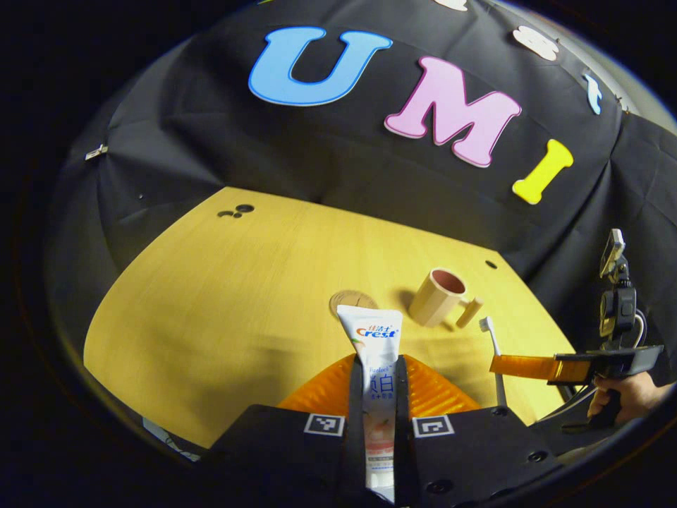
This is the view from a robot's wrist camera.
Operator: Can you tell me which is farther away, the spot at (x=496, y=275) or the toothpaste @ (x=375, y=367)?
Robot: Between the spot at (x=496, y=275) and the toothpaste @ (x=375, y=367), the one lying at greater depth is the spot at (x=496, y=275).
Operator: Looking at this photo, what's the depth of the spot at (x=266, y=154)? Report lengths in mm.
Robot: The spot at (x=266, y=154) appears at a camera distance of 561 millimetres.
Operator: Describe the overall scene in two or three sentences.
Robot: A gripper with orange fingers holds a tube of Crest toothpaste over a light wooden table with a mug, a round coaster and a toothbrush. A second hand-held gripper reaches in from the right. Black cloth hangs behind the table with colorful letters on it, including a large U, M and I.
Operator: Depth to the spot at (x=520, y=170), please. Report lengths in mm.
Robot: In this image, the depth of the spot at (x=520, y=170) is roughly 509 millimetres.
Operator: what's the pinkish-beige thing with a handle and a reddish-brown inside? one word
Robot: Mug
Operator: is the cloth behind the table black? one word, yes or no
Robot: Yes
